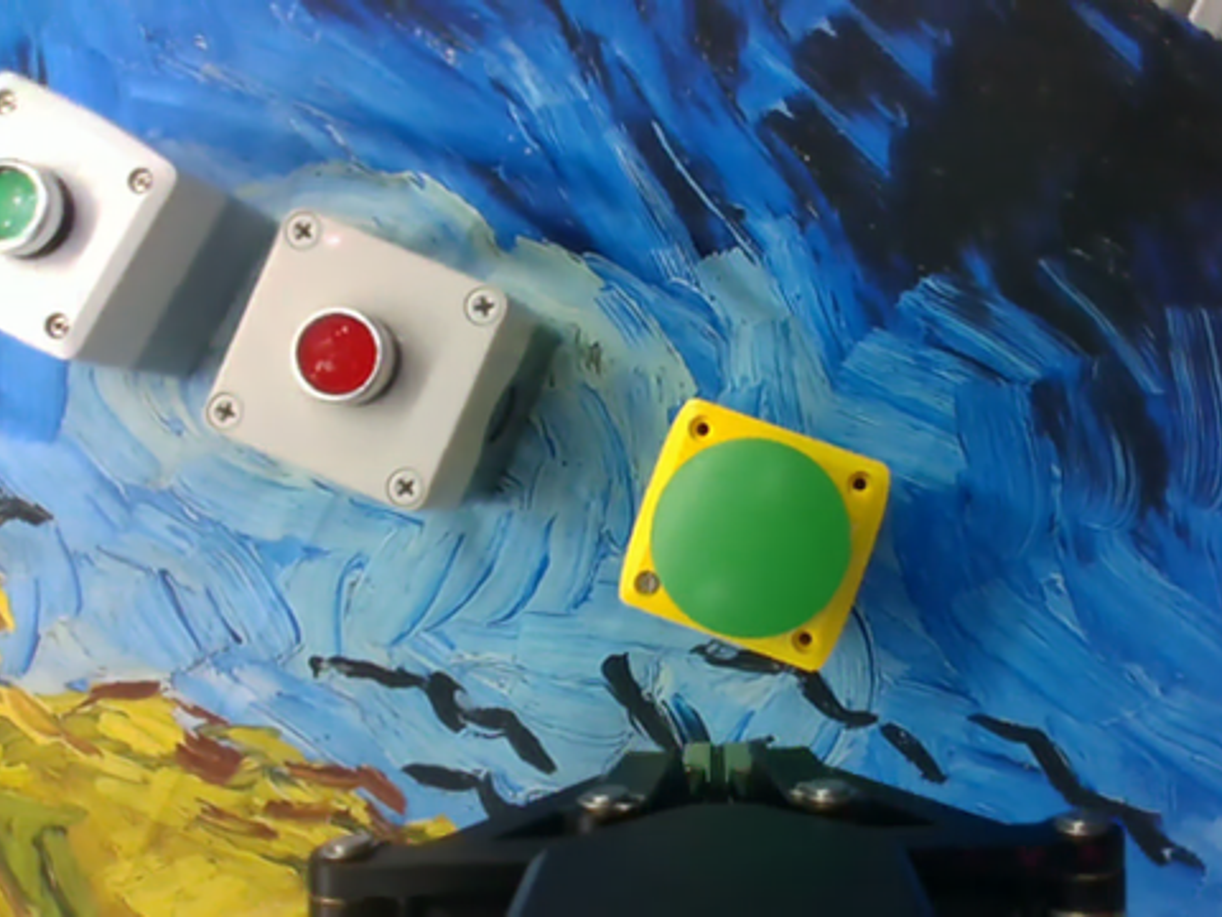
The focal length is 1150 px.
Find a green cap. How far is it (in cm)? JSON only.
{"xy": [749, 523], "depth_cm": 34.1}
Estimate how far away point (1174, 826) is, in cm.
41.7
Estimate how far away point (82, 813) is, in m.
0.429
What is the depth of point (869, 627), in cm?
42.3
